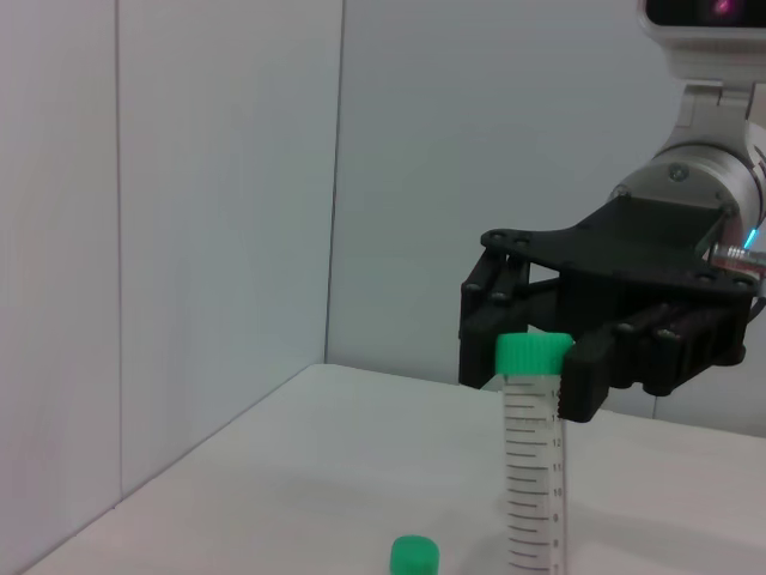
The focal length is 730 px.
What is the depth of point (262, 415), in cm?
71.9
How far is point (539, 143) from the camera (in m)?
0.77
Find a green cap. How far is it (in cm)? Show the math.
Location: (413, 554)
Opposite edges: (391, 555), (438, 555)
Apparent size = 438 - 391 = 47 px
Physical size: about 1.9 cm
Depth = focal length * physical size / apparent size = 730 * 1.9 / 47 = 29.5 cm
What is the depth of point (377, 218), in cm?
83.4
